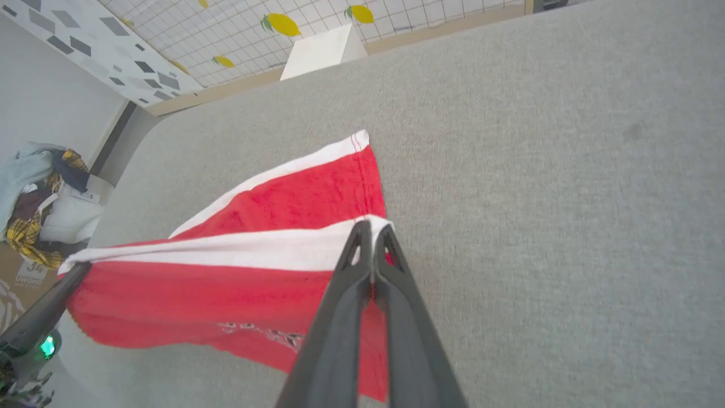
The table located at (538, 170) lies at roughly 20.8 centimeters from the camera.
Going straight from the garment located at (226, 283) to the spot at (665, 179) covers 30.6 centimeters.
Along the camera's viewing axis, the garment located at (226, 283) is 20.4 centimeters out.
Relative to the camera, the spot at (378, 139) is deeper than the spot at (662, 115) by 9.6 centimeters.
